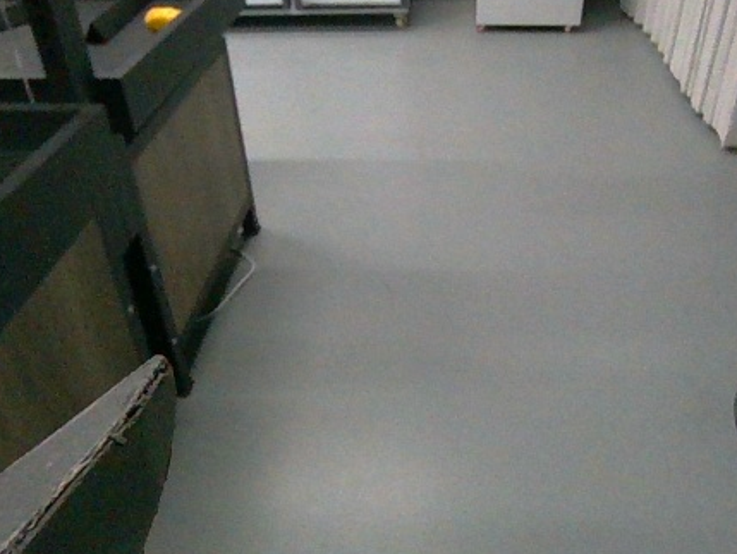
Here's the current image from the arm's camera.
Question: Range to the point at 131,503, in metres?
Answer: approximately 0.089 metres

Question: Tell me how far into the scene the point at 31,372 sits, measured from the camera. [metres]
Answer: approximately 0.863 metres

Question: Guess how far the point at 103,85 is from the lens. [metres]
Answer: approximately 1.002 metres

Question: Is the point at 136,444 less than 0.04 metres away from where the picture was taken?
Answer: no

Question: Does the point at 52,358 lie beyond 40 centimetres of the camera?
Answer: yes

